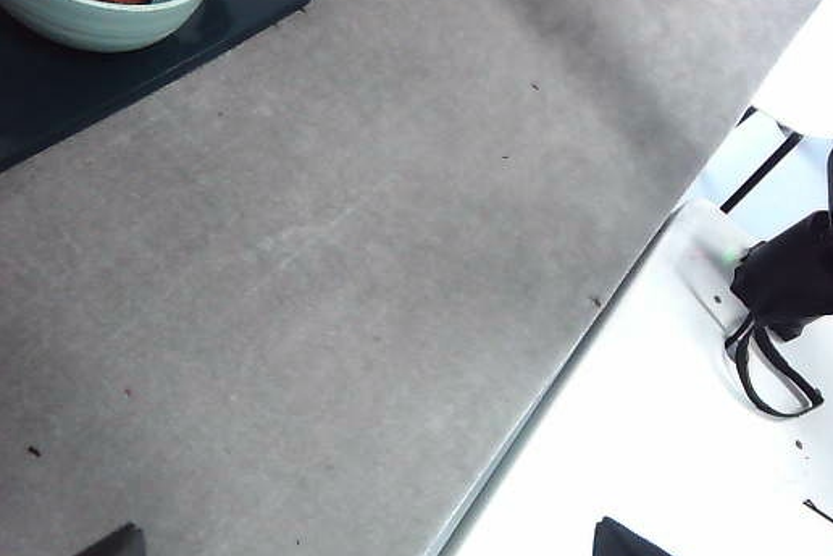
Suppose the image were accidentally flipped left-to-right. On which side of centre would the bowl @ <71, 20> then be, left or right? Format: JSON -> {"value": "right"}
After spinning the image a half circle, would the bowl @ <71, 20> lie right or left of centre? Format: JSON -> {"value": "right"}
